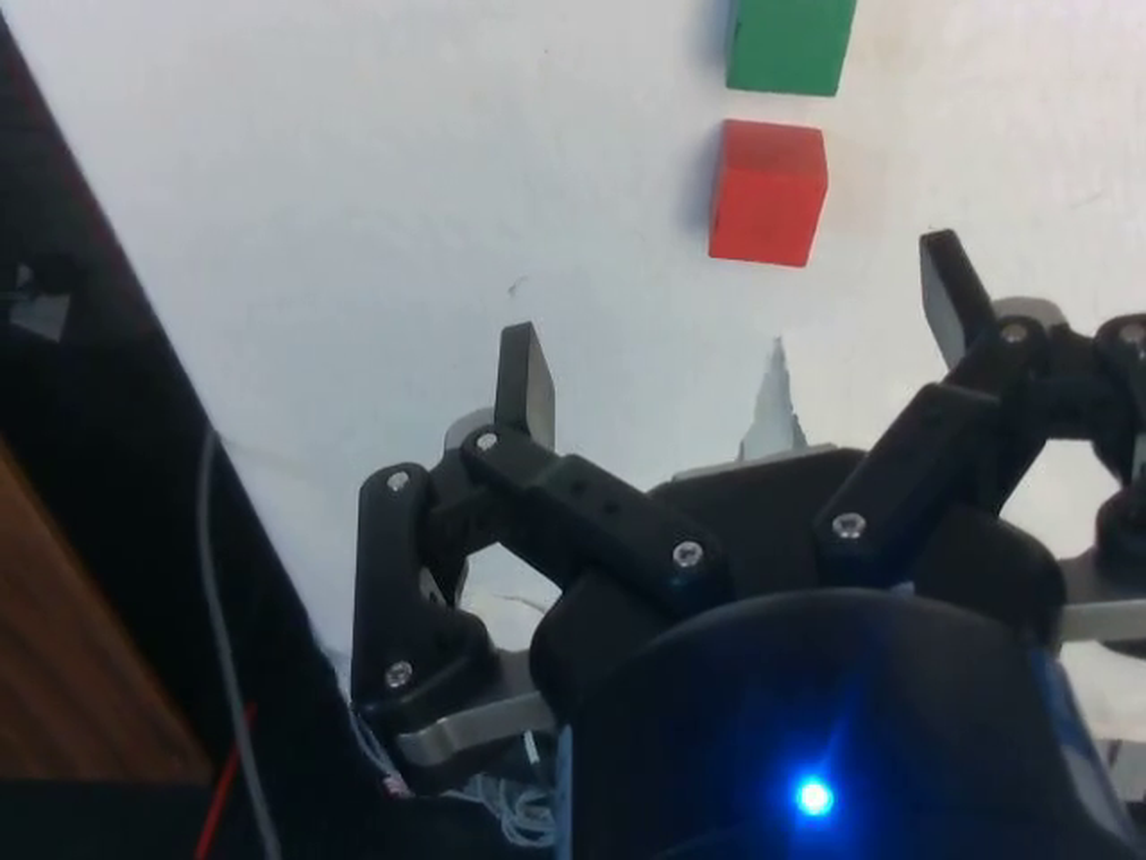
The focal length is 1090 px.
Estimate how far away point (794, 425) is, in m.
0.666
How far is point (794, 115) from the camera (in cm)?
53.5
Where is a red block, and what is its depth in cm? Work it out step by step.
Location: (770, 194)
Opposite edges: (761, 262), (777, 125)
Apparent size = sqrt((777 - 761)^2 + (262 - 125)^2) = 138 px
Real size ≈ 6.7 cm
Depth = focal length * real size / apparent size = 1090 * 6.7 / 138 = 52.9 cm
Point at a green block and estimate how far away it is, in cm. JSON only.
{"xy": [788, 45], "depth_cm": 45.9}
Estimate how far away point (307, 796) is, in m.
1.110
